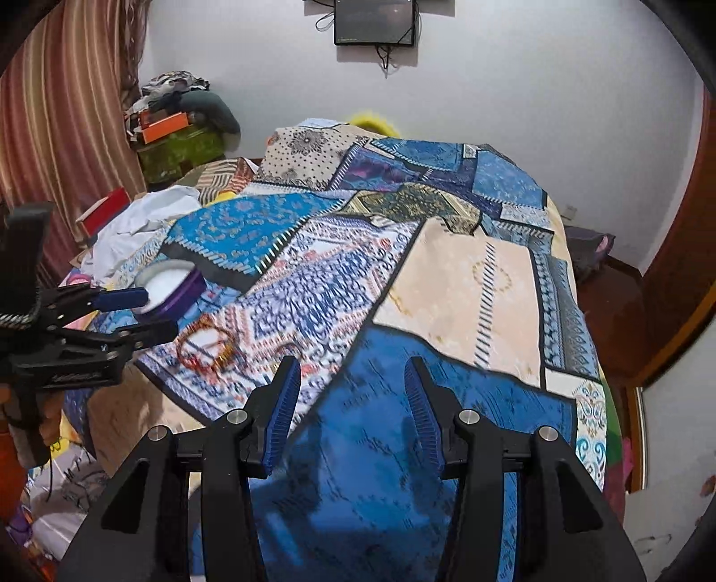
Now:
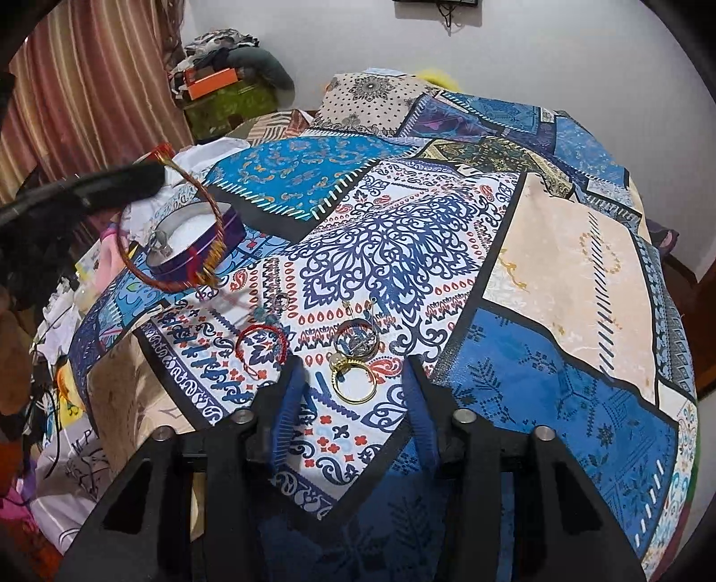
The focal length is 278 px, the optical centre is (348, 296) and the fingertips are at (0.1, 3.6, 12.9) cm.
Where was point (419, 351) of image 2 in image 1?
[328, 357]
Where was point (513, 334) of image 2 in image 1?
[395, 343]
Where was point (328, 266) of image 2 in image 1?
[268, 311]
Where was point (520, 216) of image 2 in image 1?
[413, 258]
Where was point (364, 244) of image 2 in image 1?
[291, 294]
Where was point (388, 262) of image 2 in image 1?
[307, 305]
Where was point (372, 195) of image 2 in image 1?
[302, 250]
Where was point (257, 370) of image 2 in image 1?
[226, 378]
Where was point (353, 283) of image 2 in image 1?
[285, 320]
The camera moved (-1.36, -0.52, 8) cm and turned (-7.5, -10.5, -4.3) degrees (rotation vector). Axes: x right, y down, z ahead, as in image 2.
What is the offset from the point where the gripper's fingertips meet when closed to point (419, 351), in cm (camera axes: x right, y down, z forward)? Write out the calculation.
Match in image 1: (328, 357)
Lens distortion: too large to triangulate
Estimated depth ≈ 12.4 cm
Right of the camera ≈ 3.3 cm
Down from the camera ≈ 2.6 cm
From the fingertips = (right, down, depth) - fingertips = (3.3, 2.6, 12.4) - (0.1, 3.6, 12.9) = (3.2, -1.0, -0.5) cm
Between the fingers? maybe
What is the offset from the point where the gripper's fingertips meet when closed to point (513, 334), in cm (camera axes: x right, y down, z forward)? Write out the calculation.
Match in image 1: (395, 343)
Lens distortion: too large to triangulate
Estimated depth ≈ 12.0 cm
Right of the camera ≈ 8.2 cm
Down from the camera ≈ 1.9 cm
From the fingertips = (right, down, depth) - fingertips = (8.2, 1.9, 12.0) - (0.1, 3.6, 12.9) = (8.1, -1.7, -0.9) cm
Between the fingers? no
